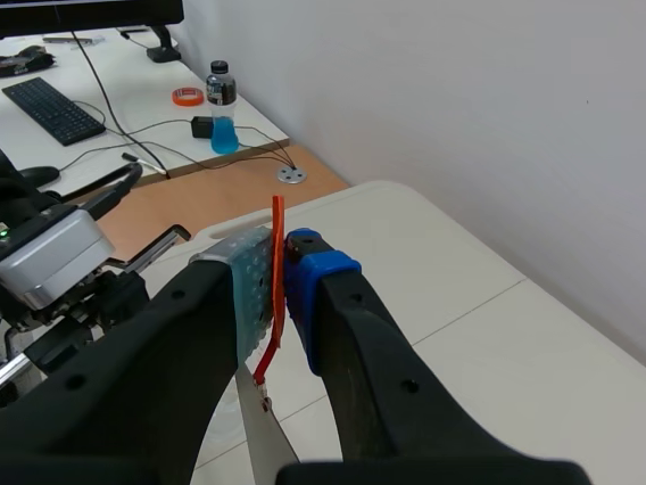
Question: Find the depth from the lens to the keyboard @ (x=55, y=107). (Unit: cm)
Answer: 122.3cm

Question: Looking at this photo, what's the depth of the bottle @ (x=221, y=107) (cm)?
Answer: 106.5cm

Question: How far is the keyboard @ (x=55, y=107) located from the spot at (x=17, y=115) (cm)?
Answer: 9.8cm

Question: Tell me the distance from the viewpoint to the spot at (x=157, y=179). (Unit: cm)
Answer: 105.3cm

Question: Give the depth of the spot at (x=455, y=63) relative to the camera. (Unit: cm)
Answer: 70.9cm

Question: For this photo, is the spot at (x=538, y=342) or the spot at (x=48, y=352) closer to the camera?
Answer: the spot at (x=48, y=352)

